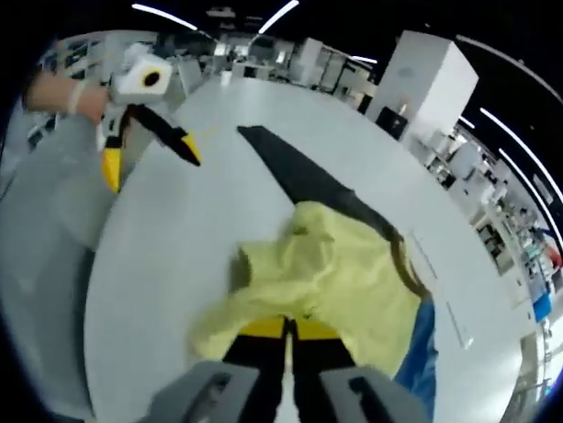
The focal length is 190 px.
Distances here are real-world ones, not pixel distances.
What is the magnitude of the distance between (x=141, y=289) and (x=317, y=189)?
326 millimetres

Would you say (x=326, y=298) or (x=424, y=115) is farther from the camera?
(x=424, y=115)

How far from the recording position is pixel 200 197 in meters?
0.280

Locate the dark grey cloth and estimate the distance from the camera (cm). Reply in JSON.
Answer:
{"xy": [300, 178], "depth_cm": 37.4}

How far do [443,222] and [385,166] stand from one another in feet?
0.889

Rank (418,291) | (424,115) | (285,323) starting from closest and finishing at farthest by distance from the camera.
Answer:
(285,323)
(418,291)
(424,115)

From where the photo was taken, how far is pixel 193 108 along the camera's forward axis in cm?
55.8

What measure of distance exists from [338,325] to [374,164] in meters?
0.529

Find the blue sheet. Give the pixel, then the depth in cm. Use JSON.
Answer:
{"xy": [422, 348], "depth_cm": 16.9}

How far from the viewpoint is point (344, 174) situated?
1.461 feet

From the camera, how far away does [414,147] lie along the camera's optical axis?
226.1 cm

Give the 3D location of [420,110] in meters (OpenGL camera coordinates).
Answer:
(1.850, 1.415, -1.861)

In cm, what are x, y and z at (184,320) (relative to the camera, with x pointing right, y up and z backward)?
(-10.1, -10.9, -15.6)

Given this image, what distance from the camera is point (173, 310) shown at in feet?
0.526

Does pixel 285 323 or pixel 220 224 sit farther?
pixel 220 224

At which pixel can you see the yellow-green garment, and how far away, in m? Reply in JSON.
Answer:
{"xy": [337, 270], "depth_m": 0.227}

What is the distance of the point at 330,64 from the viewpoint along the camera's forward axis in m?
4.455

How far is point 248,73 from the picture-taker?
433.4 cm

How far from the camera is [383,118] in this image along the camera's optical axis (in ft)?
7.338

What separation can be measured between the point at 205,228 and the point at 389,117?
2.788m
